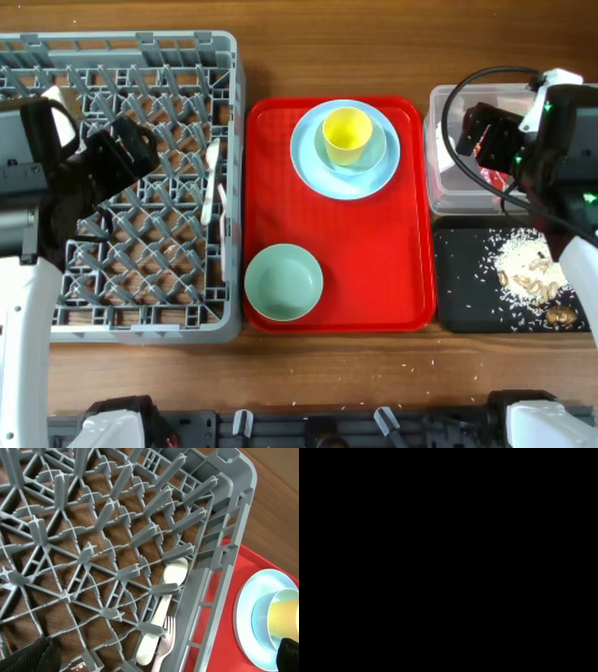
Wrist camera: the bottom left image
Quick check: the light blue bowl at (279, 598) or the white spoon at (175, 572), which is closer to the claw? That would be the white spoon.
